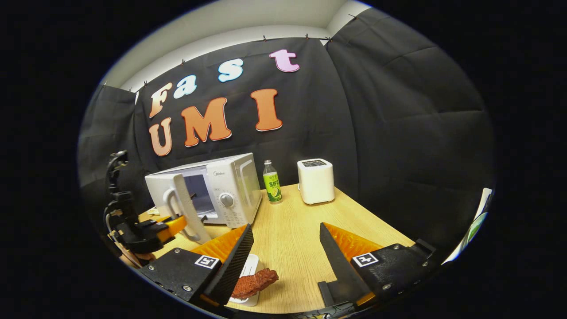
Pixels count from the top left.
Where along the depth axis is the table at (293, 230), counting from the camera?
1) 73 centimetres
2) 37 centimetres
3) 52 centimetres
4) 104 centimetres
2)
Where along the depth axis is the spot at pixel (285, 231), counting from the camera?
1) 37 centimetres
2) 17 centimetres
1)
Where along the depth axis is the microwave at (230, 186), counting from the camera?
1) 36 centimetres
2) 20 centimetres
1)
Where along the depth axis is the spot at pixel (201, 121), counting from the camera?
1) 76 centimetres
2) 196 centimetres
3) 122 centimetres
1)
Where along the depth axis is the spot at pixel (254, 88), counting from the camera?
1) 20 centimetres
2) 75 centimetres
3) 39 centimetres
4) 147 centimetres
2)
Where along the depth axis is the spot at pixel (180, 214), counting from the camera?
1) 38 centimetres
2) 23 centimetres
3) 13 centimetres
2)
